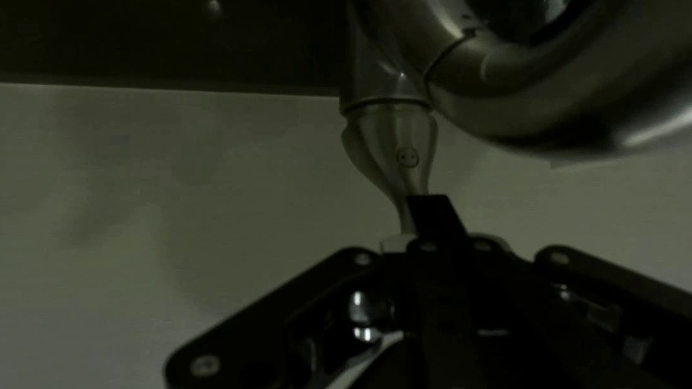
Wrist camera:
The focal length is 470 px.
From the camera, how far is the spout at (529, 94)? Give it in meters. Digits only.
0.099
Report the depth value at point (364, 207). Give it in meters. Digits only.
0.344
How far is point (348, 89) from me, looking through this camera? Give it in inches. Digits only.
9.3
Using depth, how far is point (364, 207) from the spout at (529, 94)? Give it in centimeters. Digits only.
24.8
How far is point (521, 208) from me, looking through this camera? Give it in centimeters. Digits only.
36.9
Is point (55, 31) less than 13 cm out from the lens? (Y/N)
N
